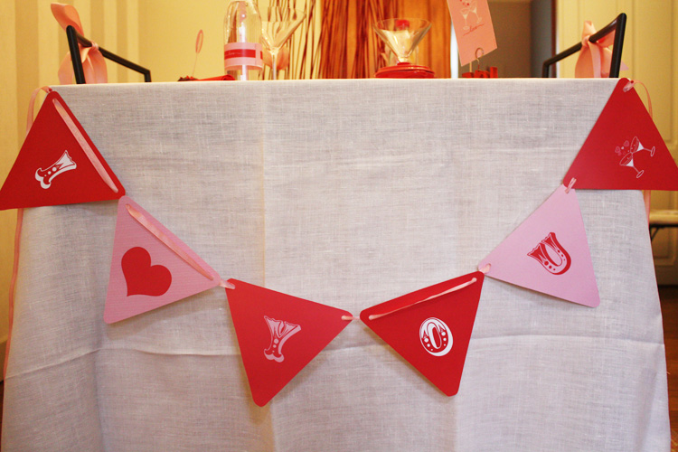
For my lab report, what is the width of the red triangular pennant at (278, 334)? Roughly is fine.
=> The breadth of the red triangular pennant at (278, 334) is about 157 millimeters.
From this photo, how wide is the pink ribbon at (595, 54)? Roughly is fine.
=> The estimated width of the pink ribbon at (595, 54) is 91 millimeters.
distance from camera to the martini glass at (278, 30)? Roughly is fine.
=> Seen from the camera, the martini glass at (278, 30) lies at a depth of 1158 millimeters.
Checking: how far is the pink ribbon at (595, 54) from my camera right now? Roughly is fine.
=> Looking through the camera, the pink ribbon at (595, 54) is about 941 millimeters away.
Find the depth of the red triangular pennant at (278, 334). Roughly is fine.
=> In this image, the depth of the red triangular pennant at (278, 334) is roughly 814 millimeters.
